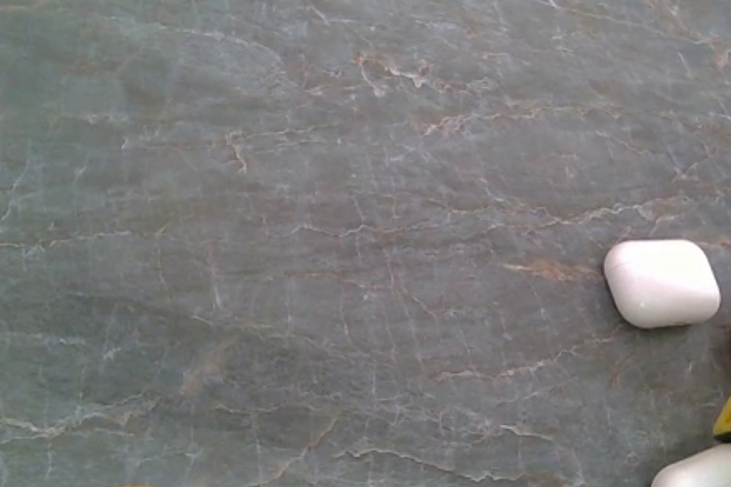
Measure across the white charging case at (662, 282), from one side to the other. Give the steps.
Physical size ≈ 4.3 cm
Edge pixels: (662, 240), (662, 326)
Size in the image = 326 - 240 = 86 px
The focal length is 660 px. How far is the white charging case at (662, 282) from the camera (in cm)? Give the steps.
Distance = focal length * physical size / size in the image = 660 * 4.3 / 86 = 33.0 cm
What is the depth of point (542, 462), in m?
0.272
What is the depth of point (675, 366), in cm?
32.0
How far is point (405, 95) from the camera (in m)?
0.343
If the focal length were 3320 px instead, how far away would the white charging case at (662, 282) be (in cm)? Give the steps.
Distance = focal length * physical size / size in the image = 3320 * 4.3 / 86 = 166.0 cm
